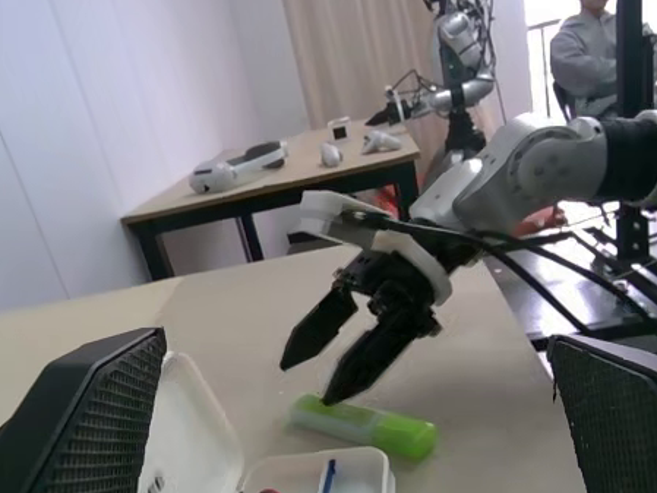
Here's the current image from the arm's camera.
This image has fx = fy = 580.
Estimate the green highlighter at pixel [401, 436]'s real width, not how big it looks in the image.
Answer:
0.022 m
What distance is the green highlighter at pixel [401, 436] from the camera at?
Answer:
0.327 m
